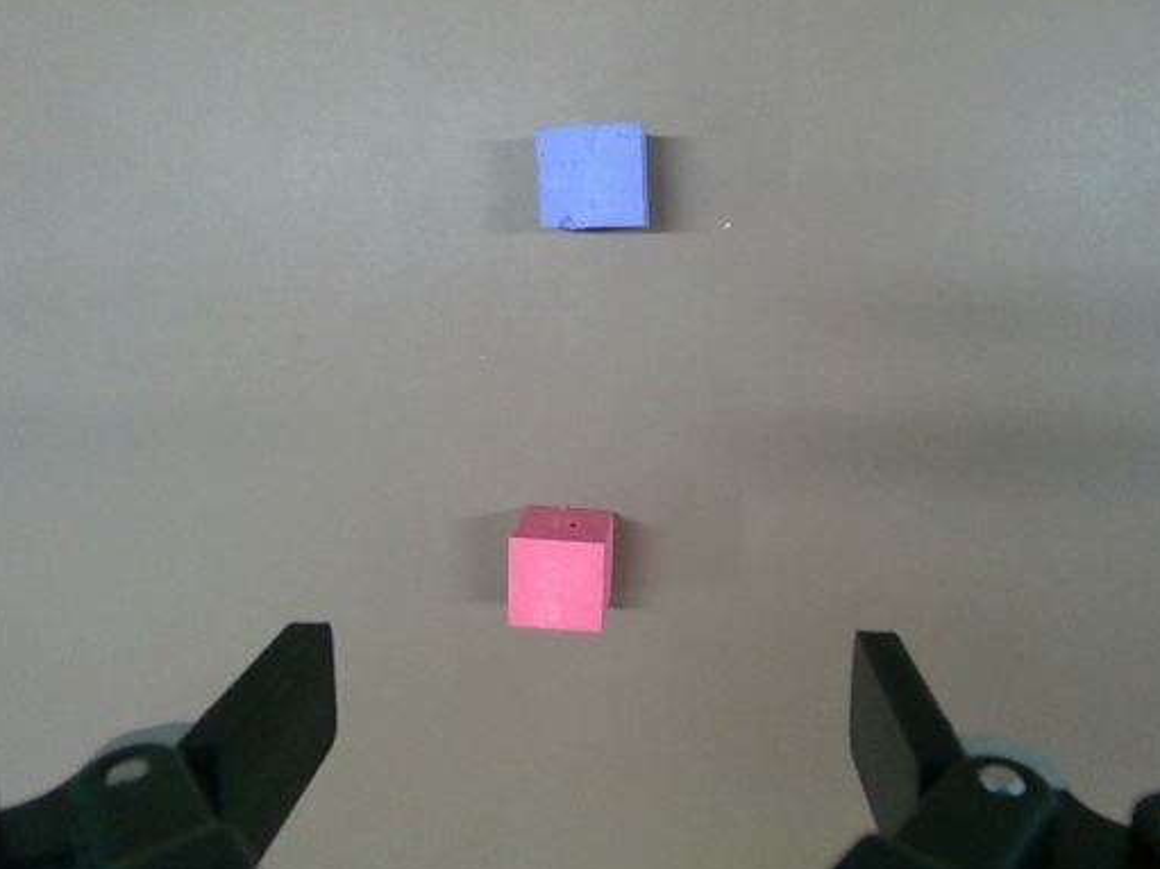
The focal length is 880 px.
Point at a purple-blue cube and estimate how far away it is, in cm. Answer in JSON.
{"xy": [589, 162], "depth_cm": 50.9}
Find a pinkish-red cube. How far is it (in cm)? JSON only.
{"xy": [559, 554], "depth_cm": 54.6}
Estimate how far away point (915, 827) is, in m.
0.096
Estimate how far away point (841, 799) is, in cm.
62.2
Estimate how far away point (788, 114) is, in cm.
55.7
